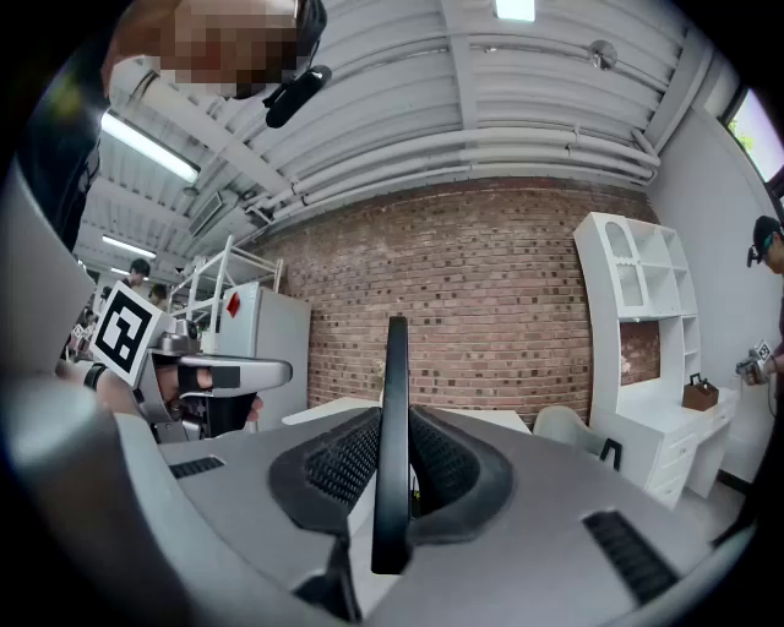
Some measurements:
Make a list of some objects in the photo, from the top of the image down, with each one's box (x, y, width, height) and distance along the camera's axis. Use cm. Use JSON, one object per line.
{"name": "white metal rack", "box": [168, 235, 116, 103], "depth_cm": 178.2}
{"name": "white refrigerator", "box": [217, 282, 94, 149], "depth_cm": 112.0}

